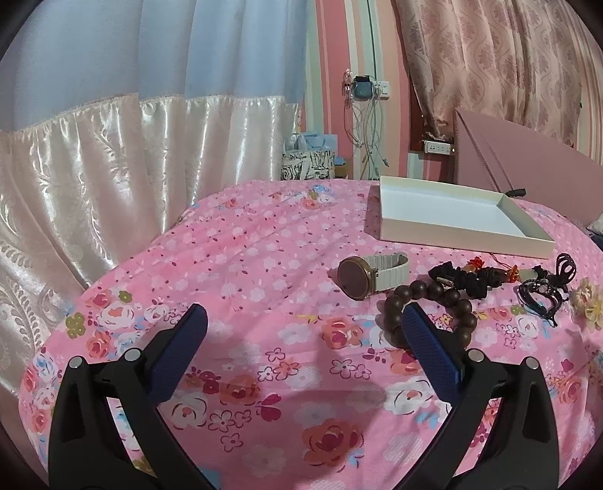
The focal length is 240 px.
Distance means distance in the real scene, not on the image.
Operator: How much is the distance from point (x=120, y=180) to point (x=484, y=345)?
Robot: 460mm
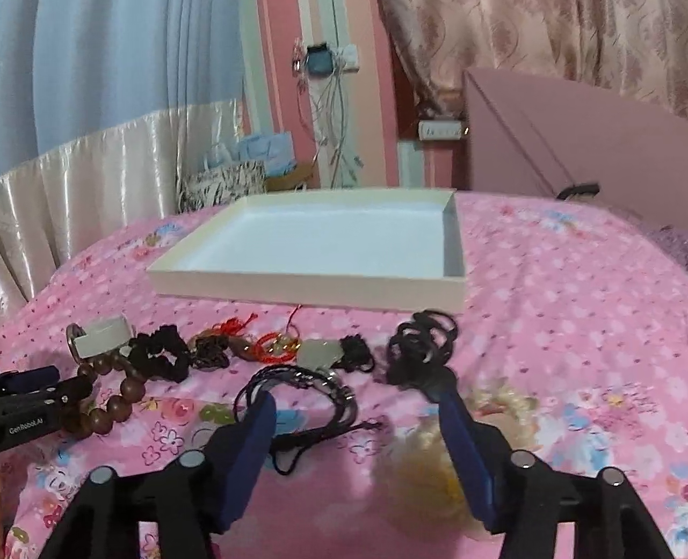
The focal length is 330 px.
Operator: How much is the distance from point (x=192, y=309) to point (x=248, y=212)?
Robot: 241mm
